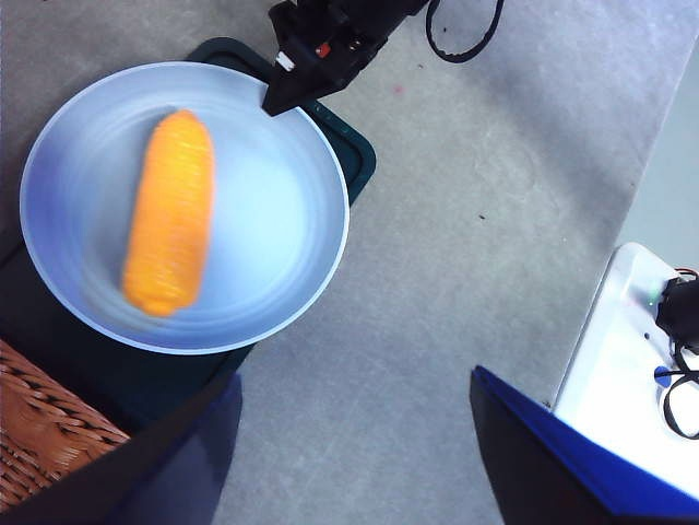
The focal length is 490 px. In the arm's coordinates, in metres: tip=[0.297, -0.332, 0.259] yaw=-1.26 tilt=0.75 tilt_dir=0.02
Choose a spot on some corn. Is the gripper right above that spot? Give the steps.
Corn: at (168, 243)
Going straight down, the gripper lands at: (269, 423)
Offset right in the picture: about -0.072 m
Offset up in the picture: about 0.100 m
Picture right, in the arm's axes = (cos(yaw), sin(yaw)) = (cos(-1.26), sin(-1.26)) = (0.306, -0.952)
Picture up, in the arm's axes = (-sin(yaw), cos(yaw)) = (0.952, 0.306)
Move = offset right * picture right + offset up * picture up = -0.072 * (0.306, -0.952) + 0.100 * (0.952, 0.306) = (0.073, 0.099) m
Goal = tip + move = (0.297, -0.332) + (0.073, 0.099) = (0.370, -0.233) m
Distance to move = sqrt(0.073^2 + 0.099^2) = 0.123 m
Lined up (within 0.02 m)? 0.123 >= 0.02, so no
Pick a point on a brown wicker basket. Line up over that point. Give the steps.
Brown wicker basket: at (51, 432)
Going straight down, the gripper lands at: (269, 423)
Offset right in the picture: about -0.118 m
Offset up in the picture: about -0.007 m
Picture right, in the arm's axes = (cos(yaw), sin(yaw)) = (cos(-1.26), sin(-1.26)) = (0.306, -0.952)
Picture up, in the arm's axes = (-sin(yaw), cos(yaw)) = (0.952, 0.306)
Move = offset right * picture right + offset up * picture up = -0.118 * (0.306, -0.952) + (-0.007) * (0.952, 0.306) = (-0.043, 0.110) m
Goal = tip + move = (0.297, -0.332) + (-0.043, 0.110) = (0.254, -0.222) m
Distance to move = sqrt((-0.043)^2 + 0.110^2) = 0.118 m
Already lined up (within 0.02 m)? 0.118 >= 0.02, so no
